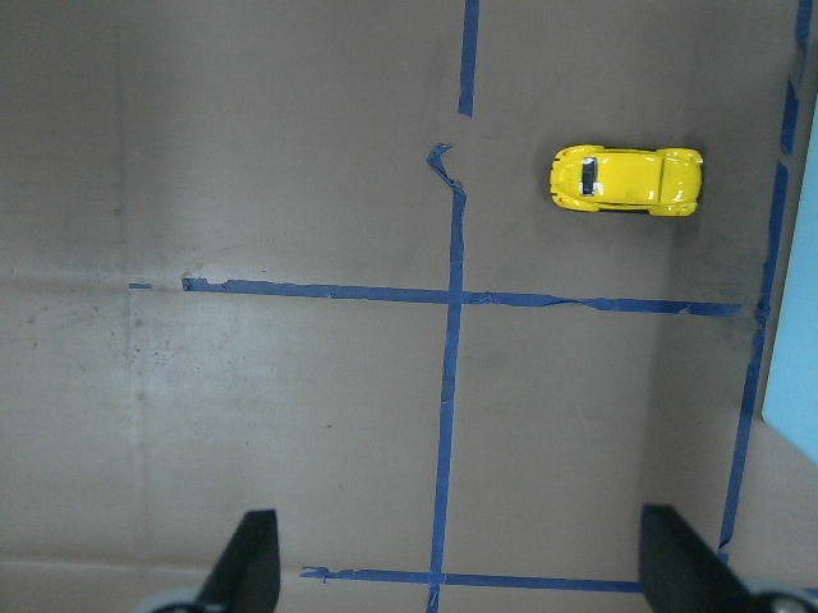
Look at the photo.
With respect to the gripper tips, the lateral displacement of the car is 11.7 centimetres right.
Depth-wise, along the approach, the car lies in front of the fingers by 27.0 centimetres.
